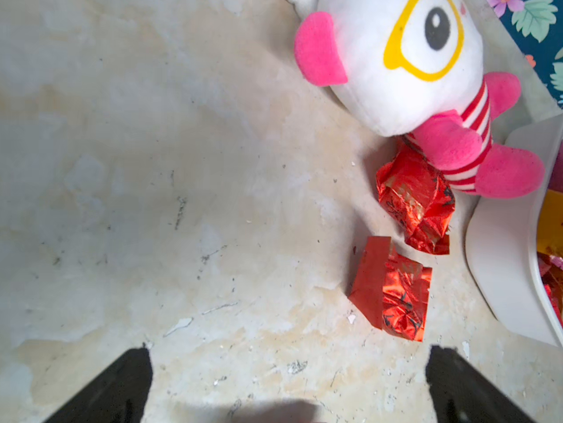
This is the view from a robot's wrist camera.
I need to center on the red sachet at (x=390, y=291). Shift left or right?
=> Right.
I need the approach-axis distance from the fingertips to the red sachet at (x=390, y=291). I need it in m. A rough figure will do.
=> Roughly 0.08 m.
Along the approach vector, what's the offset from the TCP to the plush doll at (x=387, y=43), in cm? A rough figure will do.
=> Roughly 11 cm.
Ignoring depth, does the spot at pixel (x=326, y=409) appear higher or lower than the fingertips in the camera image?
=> Lower.
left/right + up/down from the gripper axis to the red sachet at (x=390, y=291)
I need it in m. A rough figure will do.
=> Right: 0.06 m, down: 0.05 m.
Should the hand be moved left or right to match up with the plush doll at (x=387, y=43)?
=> Right.
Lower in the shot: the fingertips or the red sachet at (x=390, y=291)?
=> The fingertips.
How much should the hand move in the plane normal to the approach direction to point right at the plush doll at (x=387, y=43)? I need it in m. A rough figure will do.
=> Right: 0.05 m, up: 0.08 m.
